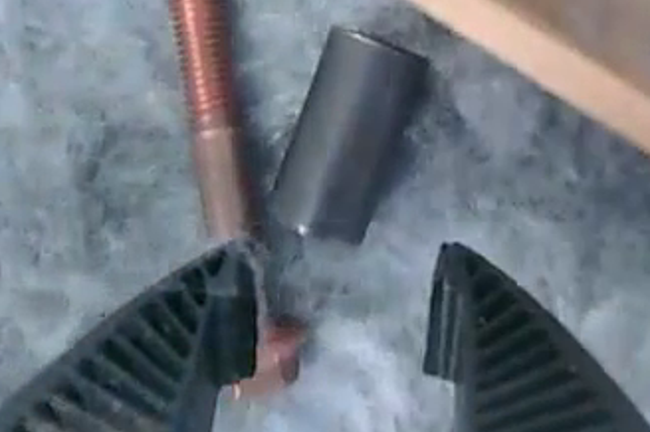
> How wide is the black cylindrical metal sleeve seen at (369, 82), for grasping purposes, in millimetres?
Around 18 millimetres, I'd say.
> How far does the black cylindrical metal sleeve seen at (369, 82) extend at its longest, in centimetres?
I'd say 3.6 centimetres.
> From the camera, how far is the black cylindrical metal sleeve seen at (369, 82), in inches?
It's 6.0 inches away.
